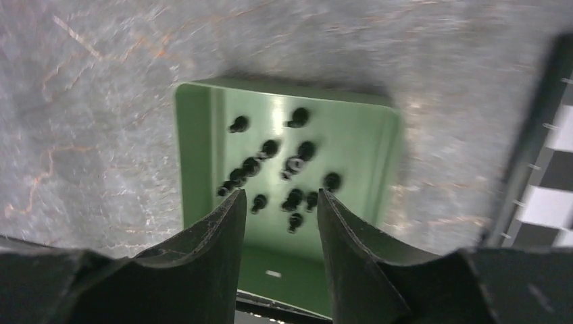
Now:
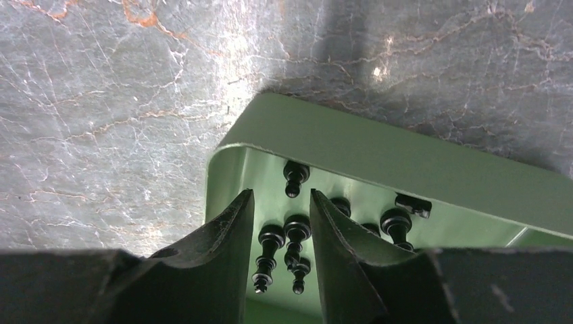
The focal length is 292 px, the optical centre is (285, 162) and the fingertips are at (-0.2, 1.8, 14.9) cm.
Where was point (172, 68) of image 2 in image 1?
[172, 75]
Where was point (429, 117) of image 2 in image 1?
[299, 76]
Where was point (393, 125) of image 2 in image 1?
[283, 85]
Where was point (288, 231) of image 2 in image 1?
[244, 167]
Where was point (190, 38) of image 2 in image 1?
[179, 58]
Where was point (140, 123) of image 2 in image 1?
[159, 110]
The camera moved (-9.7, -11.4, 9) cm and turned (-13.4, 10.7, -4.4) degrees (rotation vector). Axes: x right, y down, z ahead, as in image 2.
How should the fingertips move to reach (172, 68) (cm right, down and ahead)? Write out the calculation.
In image 1: (172, 75)
Lens distortion: small
Without the rotation = (172, 75) rotated by (13.4, -10.7, 4.4) degrees = (97, -34)
Shift in y = -34 − 68 = -102 px
Pixels from centre = -34 − 162 = -196 px
Depth = (focal length × move down − pixels from centre × move ahead) / shift = (292 × (-11.4) − (-196) × 9) / (-102) = (-3328.8 − (-1764)) / (-102) = -1564.8 / (-102) = 15.3 cm
Right of the camera = (x − centre x) × depth / focal length = (172 − 285) × 15.3 / 292 = -5.9 cm
Down from the camera = (y − centre y) × depth / focal length = (68 − 162) × 15.3 / 292 = -4.9 cm
From the fingertips = (right, down, depth) − fingertips = (-5.9, -4.9, 15.3) − (-0.2, 1.8, 14.9) = (-5.7, -6.7, 0.4) cm
Between the fingers? no
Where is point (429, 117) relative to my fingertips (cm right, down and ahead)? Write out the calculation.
In image 1: (299, 76)
Lens distortion: small
Without the rotation = (299, 76) rotated by (13.4, -10.7, 4.4) degrees = (253, -7)
Shift in x = 253 − 429 = -176 px
Pixels from centre = 253 − 285 = -32 px
Depth = (focal length × move right − pixels from centre × move ahead) / shift = (292 × (-9.7) − (-32) × 9) / (-176) = (-2832.4 − (-288)) / (-176) = -2544.4 / (-176) = 14.5 cm
Right of the camera = (x − centre x) × depth / focal length = (429 − 285) × 14.5 / 292 = 7.2 cm
Down from the camera = (y − centre y) × depth / focal length = (117 − 162) × 14.5 / 292 = -2.2 cm
From the fingertips = (right, down, depth) − fingertips = (7.2, -2.2, 14.5) − (-0.2, 1.8, 14.9) = (7.4, -4.0, -0.4) cm
Between the fingers? no
